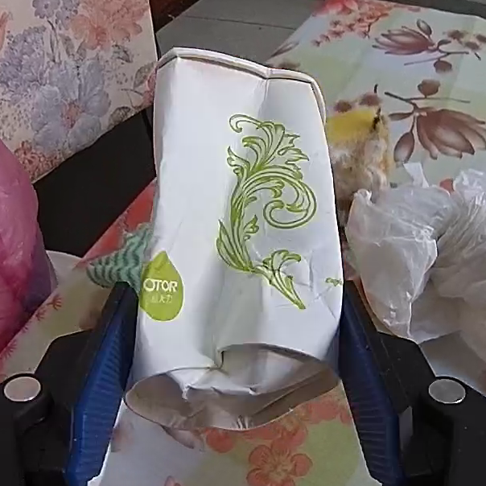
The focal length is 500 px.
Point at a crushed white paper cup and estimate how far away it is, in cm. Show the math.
Position in the image: (239, 223)
Endpoints: (148, 237), (339, 244)
Size in pixels = sqrt((339 - 148)^2 + (244 - 237)^2) = 191 px
Physical size: about 4.3 cm
Distance = focal length * physical size / size in pixels = 500 * 4.3 / 191 = 11.3 cm
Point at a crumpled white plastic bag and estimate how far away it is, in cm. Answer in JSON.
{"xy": [472, 263], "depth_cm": 17.3}
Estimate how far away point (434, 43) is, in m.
0.369
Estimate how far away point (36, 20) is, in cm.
51.9
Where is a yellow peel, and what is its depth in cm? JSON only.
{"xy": [354, 134], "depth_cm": 22.7}
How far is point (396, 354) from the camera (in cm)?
8.9
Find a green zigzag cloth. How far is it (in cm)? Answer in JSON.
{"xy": [118, 263], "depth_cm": 22.8}
